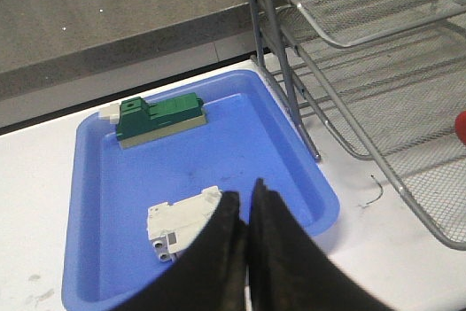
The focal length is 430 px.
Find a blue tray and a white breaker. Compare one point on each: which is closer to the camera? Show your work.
Blue tray: at (248, 142), depth ≈ 54.0 cm
White breaker: at (174, 224), depth ≈ 40.9 cm
Compare the depths: 40.9 < 54.0
Closer: white breaker
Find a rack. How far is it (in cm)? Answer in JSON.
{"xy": [390, 16], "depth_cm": 41.2}
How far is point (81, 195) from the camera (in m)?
0.48
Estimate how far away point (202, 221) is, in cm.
40.6
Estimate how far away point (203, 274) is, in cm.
7.6
